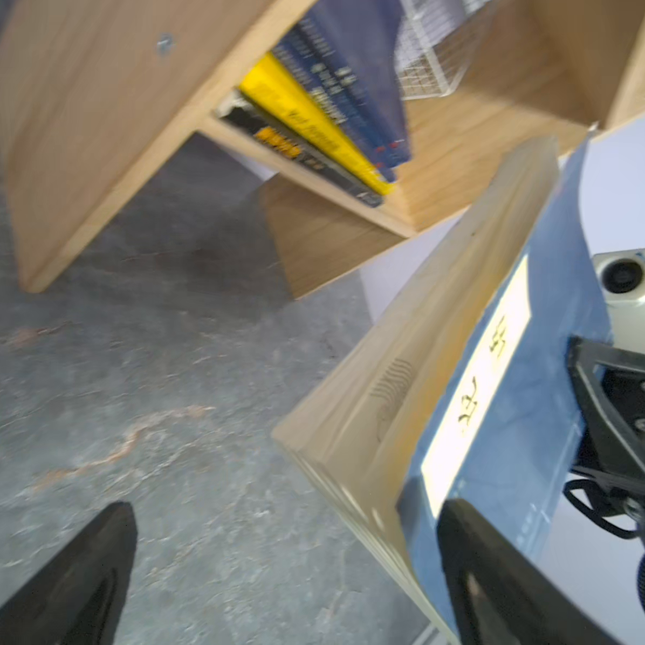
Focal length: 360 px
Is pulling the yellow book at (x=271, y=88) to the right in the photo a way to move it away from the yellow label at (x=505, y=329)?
no
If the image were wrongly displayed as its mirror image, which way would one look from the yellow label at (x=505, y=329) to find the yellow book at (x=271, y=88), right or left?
right
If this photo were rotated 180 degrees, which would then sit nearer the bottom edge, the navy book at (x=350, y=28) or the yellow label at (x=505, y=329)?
the navy book
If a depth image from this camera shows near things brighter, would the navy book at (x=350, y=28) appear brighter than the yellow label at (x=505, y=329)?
no
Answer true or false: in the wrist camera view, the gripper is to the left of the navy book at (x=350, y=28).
true
